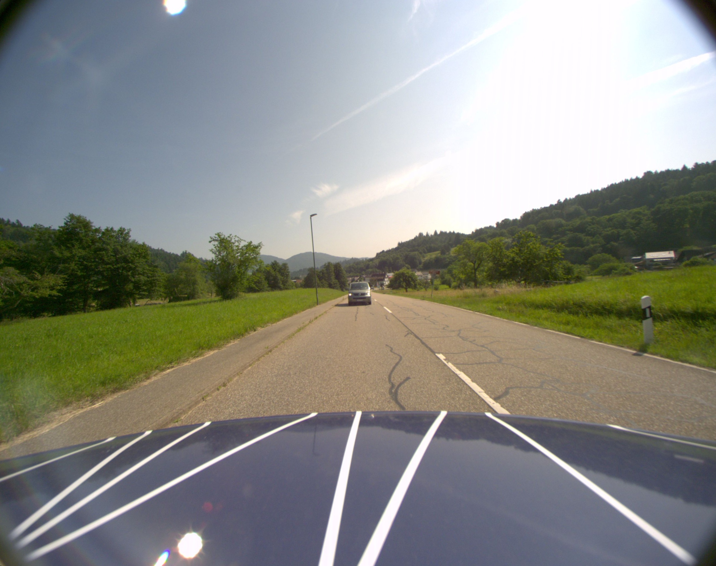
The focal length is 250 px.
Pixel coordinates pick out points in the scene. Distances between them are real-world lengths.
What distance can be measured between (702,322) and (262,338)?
11.1 m

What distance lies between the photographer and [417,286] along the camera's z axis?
6047 centimetres

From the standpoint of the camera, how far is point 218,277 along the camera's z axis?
70.9 ft

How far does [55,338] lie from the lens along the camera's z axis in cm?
873

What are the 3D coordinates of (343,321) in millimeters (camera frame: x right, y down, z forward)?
(-750, 1649, 11801)

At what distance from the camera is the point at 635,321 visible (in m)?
6.88

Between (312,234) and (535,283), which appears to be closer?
(312,234)

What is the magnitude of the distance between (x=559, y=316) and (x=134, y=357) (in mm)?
12886

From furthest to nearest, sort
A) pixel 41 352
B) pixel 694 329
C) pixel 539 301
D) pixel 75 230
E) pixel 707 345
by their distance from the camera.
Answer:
pixel 75 230 → pixel 539 301 → pixel 41 352 → pixel 694 329 → pixel 707 345

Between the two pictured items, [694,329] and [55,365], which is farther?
[694,329]

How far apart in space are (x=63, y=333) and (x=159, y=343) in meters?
6.87

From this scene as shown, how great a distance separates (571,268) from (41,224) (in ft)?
352

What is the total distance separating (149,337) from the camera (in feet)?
25.6

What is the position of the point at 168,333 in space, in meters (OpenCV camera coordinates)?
(-6.40, 1.61, 8.45)

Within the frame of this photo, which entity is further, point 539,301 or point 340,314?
point 340,314

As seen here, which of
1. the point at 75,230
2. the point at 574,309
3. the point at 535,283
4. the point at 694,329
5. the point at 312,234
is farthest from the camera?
the point at 75,230

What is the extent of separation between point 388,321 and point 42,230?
60083 mm

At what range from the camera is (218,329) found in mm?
9115

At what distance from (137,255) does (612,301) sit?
5825 centimetres

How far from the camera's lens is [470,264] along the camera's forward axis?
4668cm

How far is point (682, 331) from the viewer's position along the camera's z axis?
225 inches

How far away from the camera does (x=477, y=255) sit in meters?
44.7

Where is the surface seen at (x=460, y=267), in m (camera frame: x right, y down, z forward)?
(19.38, -3.42, 48.05)
